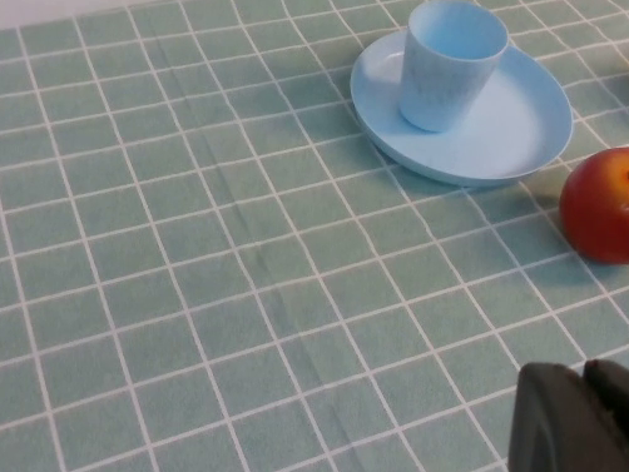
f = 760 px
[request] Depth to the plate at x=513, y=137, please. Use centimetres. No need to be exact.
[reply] 63 centimetres.
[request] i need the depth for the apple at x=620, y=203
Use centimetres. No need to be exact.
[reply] 53 centimetres.
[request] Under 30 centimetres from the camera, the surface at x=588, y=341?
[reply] No.
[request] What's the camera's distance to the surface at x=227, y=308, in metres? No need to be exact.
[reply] 0.51 metres.
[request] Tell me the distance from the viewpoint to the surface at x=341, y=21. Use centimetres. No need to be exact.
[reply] 71 centimetres.
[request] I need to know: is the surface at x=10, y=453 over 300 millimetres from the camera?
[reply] Yes.
